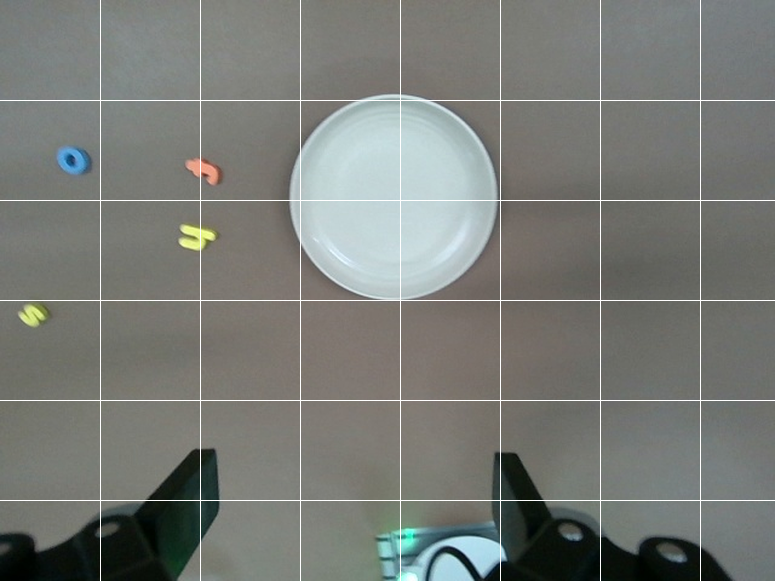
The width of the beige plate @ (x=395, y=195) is 199 mm.
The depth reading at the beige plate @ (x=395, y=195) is 471 mm.
